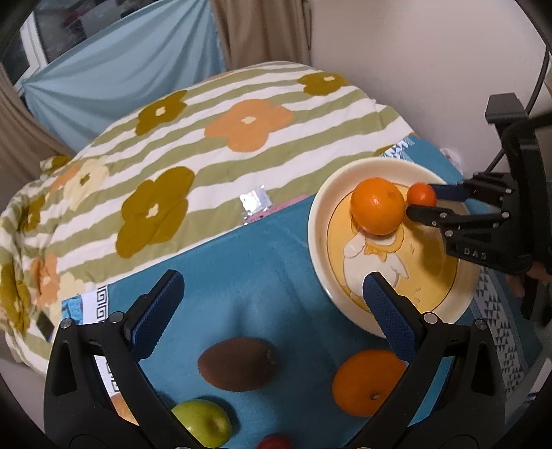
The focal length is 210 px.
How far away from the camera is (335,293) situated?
15.2 cm

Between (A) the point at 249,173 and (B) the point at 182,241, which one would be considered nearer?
(B) the point at 182,241

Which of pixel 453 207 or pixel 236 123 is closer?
pixel 453 207

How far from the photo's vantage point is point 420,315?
0.065 metres

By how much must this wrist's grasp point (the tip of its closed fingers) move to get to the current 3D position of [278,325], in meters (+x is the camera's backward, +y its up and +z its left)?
(-0.042, -0.068, -0.004)

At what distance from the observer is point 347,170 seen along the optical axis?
220 mm

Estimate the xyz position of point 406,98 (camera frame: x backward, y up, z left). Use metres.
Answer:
(-0.669, 0.469, -0.549)

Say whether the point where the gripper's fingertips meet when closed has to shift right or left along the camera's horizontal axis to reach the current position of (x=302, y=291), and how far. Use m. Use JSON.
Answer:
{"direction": "right", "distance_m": 0.026}

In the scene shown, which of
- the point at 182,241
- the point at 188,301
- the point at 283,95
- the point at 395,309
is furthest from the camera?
the point at 283,95

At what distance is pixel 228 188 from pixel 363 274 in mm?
401

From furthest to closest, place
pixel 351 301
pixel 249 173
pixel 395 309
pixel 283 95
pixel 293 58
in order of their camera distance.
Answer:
pixel 293 58 → pixel 283 95 → pixel 249 173 → pixel 351 301 → pixel 395 309

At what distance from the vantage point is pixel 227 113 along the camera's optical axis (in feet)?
2.259

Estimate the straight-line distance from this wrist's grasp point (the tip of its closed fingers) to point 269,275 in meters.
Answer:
0.076

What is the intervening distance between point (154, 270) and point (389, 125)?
0.696 m

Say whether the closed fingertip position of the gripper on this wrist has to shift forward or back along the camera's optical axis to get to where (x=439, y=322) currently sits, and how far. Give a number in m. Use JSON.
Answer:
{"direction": "back", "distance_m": 0.074}

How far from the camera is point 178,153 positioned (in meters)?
0.597

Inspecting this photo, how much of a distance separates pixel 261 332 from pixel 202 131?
0.650 meters

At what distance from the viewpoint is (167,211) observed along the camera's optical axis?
48.9 cm

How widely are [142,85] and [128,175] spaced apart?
78.0cm

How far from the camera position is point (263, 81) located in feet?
2.607

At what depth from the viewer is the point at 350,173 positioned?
0.222 meters

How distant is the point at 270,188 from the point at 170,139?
428 mm

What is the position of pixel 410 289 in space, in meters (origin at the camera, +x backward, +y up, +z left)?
(-0.168, -0.077, -0.133)

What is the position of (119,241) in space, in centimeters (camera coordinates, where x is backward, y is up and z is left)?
(-46.6, -8.2, 42.6)

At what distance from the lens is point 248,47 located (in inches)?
37.48

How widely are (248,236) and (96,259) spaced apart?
543mm
